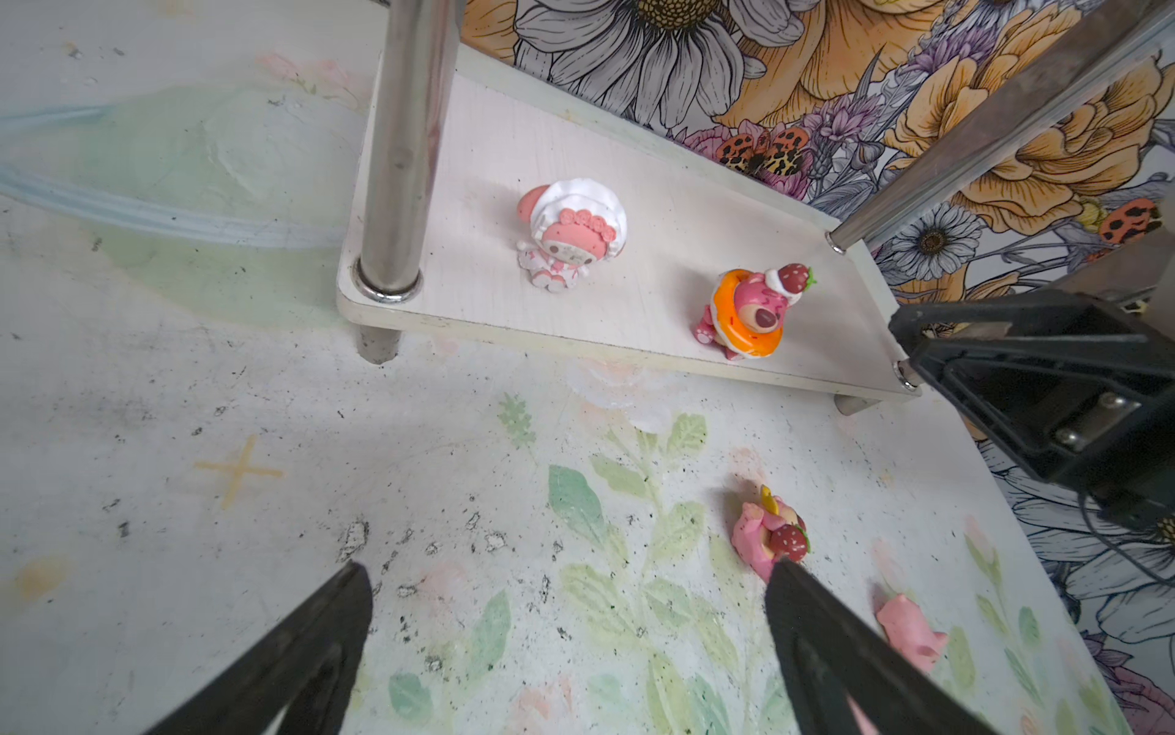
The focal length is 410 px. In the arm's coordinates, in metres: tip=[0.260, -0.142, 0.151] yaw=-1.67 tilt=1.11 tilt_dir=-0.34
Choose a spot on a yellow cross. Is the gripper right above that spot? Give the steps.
Yellow cross: pixel (238, 468)
Where the gripper would land: (440, 624)
Offset right in the picture: about -0.102 m
Offset up in the picture: about 0.056 m
Picture right, in the arm's axes = (cos(yaw), sin(yaw)) = (cos(-1.67), sin(-1.67)) = (-0.099, -0.995)
Picture up, in the arm's axes = (-sin(yaw), cos(yaw)) = (0.995, -0.099)
Move = offset right * picture right + offset up * picture up = -0.102 * (-0.099, -0.995) + 0.056 * (0.995, -0.099) = (0.066, 0.096) m
New position = tip + move = (0.260, -0.142) + (0.066, 0.096) = (0.326, -0.046) m
Distance to move = sqrt(0.066^2 + 0.096^2) = 0.116 m
Lined up (within 0.02 m)? 0.116 >= 0.02, so no
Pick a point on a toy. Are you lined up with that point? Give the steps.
Toy: pixel (573, 212)
Where the gripper would land: (440, 624)
Offset right in the picture: about 0.011 m
Offset up in the picture: about 0.150 m
Picture right, in the arm's axes = (cos(yaw), sin(yaw)) = (cos(-1.67), sin(-1.67)) = (-0.099, -0.995)
Picture up, in the arm's axes = (-sin(yaw), cos(yaw)) = (0.995, -0.099)
Move = offset right * picture right + offset up * picture up = 0.011 * (-0.099, -0.995) + 0.150 * (0.995, -0.099) = (0.148, -0.026) m
New position = tip + move = (0.260, -0.142) + (0.148, -0.026) = (0.408, -0.168) m
Distance to move = sqrt(0.148^2 + (-0.026)^2) = 0.150 m
Lined up (within 0.02 m)? 0.150 >= 0.02, so no
